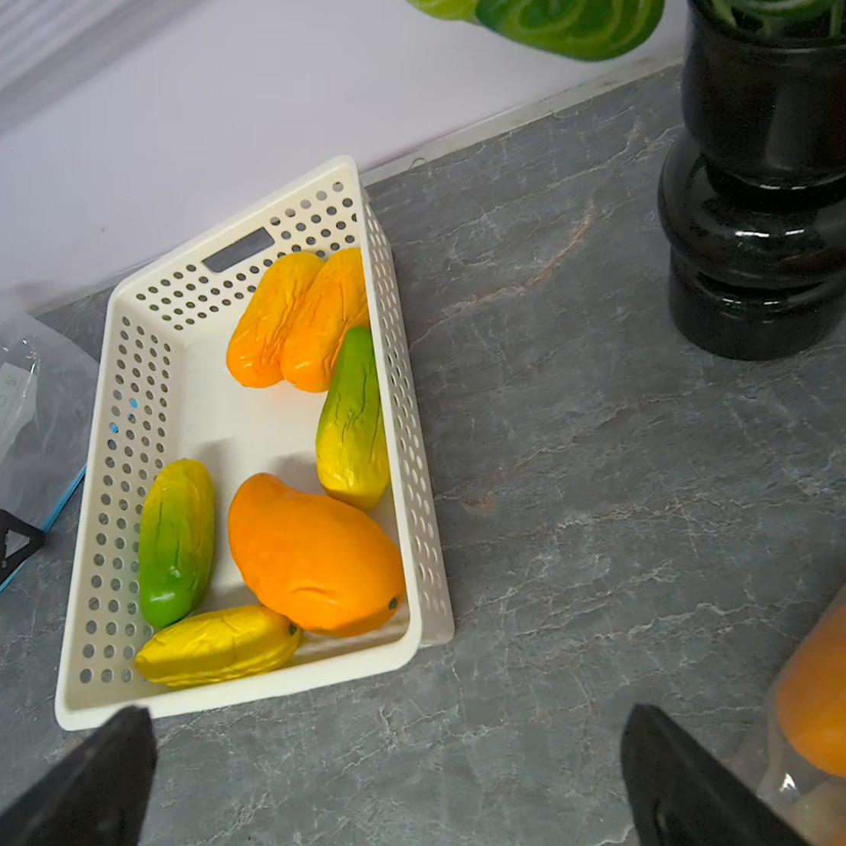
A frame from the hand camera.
1. Is the mango at pixel x=316, y=555 still farther away than 3.7 in along the line the tool tip is pointing?
yes
2. Is the gripper's aim off the mango at pixel x=316, y=555 by no more than 2 in?
no
